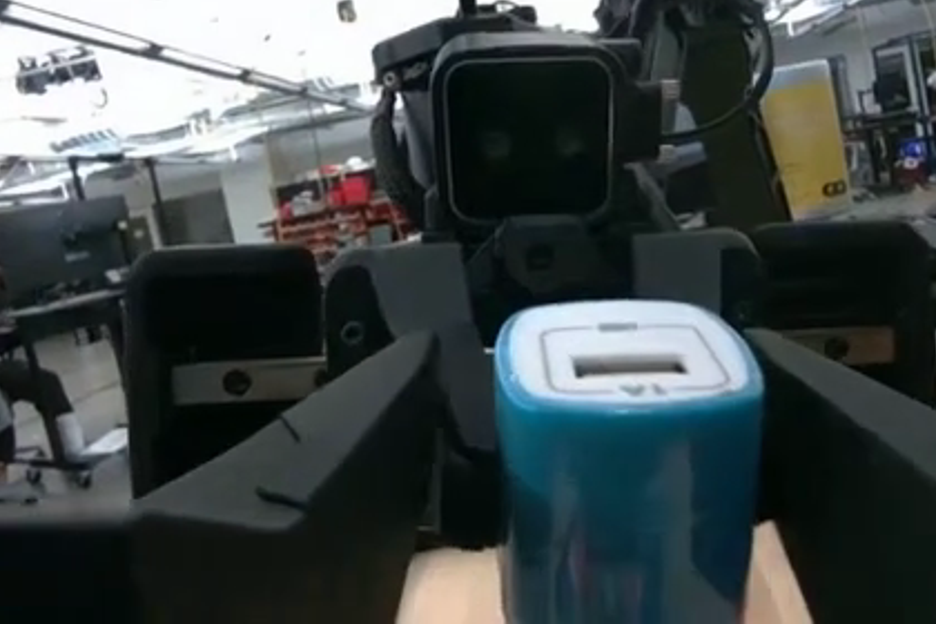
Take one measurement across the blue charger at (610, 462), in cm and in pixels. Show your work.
True size ~ 2.6 cm
Edges: (504, 462), (756, 462)
Apparent size = 756 - 504 = 252 px
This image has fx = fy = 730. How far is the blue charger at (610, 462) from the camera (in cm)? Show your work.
Distance from the camera = focal length * true size / apparent size = 730 * 2.6 / 252 = 7.5 cm
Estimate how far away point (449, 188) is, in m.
0.19
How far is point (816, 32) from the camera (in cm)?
478.6
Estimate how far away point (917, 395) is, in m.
0.17
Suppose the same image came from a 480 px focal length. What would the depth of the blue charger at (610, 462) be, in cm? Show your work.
Distance from the camera = focal length * true size / apparent size = 480 * 2.6 / 252 = 5.0 cm
